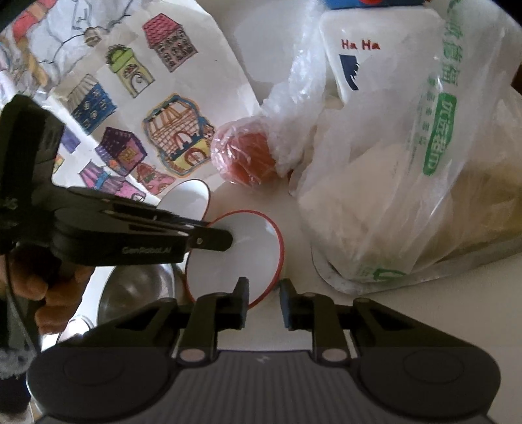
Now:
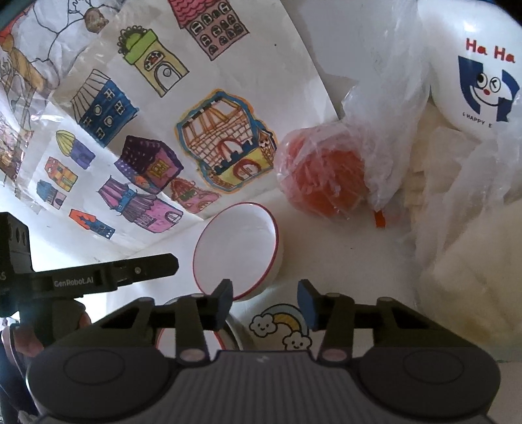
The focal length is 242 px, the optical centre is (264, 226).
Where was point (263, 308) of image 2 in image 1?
hidden
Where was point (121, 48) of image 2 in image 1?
[108, 60]
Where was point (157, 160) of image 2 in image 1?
[128, 148]
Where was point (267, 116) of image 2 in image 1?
[210, 114]
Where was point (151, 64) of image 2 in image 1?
[128, 73]
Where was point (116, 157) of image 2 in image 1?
[96, 144]
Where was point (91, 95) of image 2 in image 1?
[83, 93]
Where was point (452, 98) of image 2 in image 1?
[342, 88]
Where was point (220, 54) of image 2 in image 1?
[177, 68]
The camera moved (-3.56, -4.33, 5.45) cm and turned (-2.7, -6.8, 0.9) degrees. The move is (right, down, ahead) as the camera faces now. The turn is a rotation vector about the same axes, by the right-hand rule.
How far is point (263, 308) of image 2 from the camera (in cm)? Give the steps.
Match in image 1: hidden, so can't triangulate
Estimated depth ≈ 19.5 cm
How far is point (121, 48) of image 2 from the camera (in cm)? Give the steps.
Match in image 1: (108, 60)
Lens distortion: too large to triangulate
Estimated depth ≈ 11.7 cm
